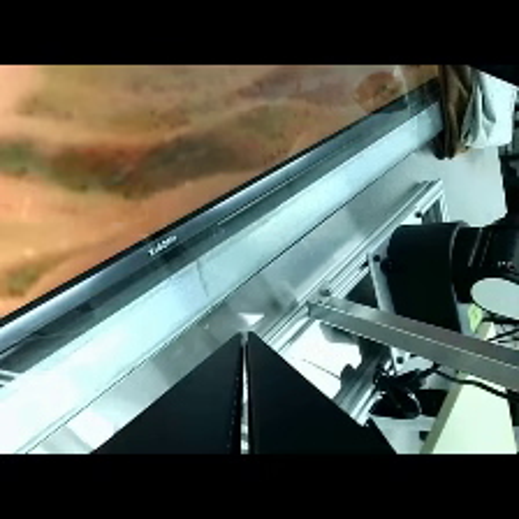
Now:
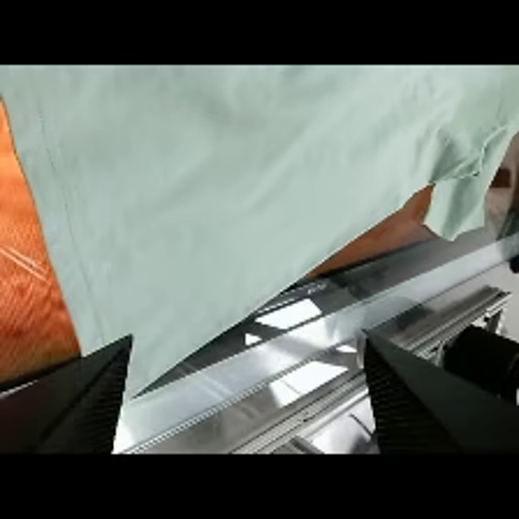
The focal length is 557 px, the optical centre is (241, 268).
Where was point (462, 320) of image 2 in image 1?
[389, 226]
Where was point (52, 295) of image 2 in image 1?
out of view
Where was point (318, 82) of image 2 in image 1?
out of view
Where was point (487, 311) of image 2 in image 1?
[417, 206]
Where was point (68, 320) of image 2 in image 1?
out of view
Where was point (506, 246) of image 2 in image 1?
[409, 133]
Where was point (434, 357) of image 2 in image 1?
[368, 273]
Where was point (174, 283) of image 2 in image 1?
out of view
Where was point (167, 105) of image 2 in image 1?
out of view
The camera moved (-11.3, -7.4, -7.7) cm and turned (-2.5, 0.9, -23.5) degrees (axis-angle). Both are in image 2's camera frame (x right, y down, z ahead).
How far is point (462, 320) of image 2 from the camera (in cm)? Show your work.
Match in image 1: (389, 226)
Lens distortion: small
Corrected for the turn = (389, 226) rotated by (2.5, -0.9, 23.5) degrees = (390, 263)
Shift in x = 390 - 462 = -72 px
Pixels from centre = 390 - 241 = 149 px
Depth = (focal length × move right - pixels from centre × move ahead) / shift = (557 × (-11.3) - 149 × (-7.7)) / (-72) = (-6294.1 - (-1147.3)) / (-72) = -5146.8 / (-72) = 71.5 cm
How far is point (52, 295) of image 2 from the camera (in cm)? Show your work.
Match in image 1: out of view, so can't triangulate
Depth by eye ≈ 27.1 cm
